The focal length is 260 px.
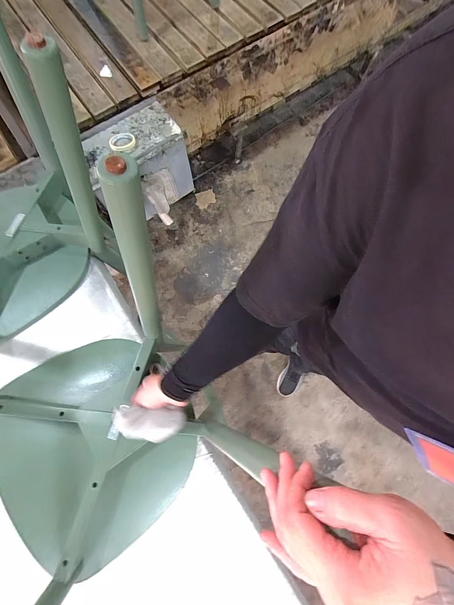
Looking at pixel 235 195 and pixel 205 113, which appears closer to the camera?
pixel 205 113

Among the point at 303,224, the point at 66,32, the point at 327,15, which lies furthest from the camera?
the point at 327,15

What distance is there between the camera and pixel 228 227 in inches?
59.61

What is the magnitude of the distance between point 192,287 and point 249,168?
84.2 centimetres

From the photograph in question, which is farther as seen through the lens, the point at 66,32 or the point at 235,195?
the point at 235,195

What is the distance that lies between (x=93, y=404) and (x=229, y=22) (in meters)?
1.511

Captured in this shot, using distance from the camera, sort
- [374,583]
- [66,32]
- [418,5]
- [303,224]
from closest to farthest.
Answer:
[374,583] < [303,224] < [66,32] < [418,5]

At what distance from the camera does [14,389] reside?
23.02 inches

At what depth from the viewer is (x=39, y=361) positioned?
632mm

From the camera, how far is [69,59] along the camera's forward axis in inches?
41.83

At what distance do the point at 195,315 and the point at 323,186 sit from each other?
119.9 centimetres

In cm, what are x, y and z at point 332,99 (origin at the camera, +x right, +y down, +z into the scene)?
(70.7, -135.4, 175.4)

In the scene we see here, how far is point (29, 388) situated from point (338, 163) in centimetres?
72.0

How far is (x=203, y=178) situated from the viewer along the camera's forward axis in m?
1.587

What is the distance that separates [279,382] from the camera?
124.3 cm

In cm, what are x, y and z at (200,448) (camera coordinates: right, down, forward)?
(-6.0, 33.4, 60.1)

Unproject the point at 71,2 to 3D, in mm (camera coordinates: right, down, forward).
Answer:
(-665, -1283, 1122)

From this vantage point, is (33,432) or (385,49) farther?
(385,49)

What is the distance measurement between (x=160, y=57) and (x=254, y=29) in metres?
0.433

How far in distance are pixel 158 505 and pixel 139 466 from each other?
0.300ft

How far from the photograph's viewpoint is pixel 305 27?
3.987 ft

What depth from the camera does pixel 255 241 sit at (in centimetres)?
144.5

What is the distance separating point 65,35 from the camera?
1.078m
